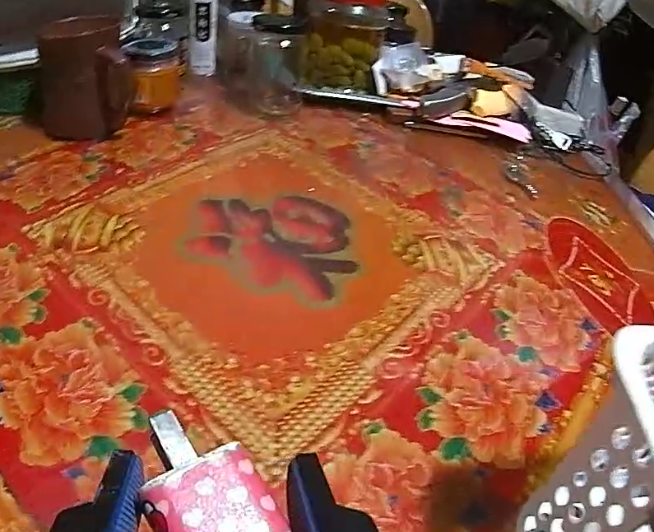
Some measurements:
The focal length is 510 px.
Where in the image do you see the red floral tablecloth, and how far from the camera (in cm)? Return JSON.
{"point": [261, 278], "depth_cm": 34.2}
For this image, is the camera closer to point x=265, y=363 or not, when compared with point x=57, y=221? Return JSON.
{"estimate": true}
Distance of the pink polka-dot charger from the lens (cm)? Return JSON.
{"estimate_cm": 10.1}
